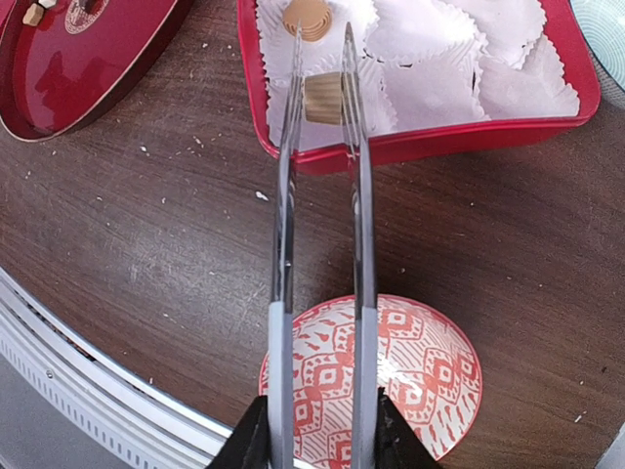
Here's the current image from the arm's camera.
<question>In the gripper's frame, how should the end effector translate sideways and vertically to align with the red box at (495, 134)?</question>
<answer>right: 88 mm, up: 74 mm</answer>
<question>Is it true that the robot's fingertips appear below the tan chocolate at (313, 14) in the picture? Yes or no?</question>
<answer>yes</answer>
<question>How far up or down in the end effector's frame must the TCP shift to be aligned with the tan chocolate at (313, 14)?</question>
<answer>up: 141 mm</answer>
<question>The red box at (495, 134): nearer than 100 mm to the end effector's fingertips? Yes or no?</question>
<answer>no</answer>
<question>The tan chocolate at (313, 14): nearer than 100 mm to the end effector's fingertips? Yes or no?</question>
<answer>no</answer>
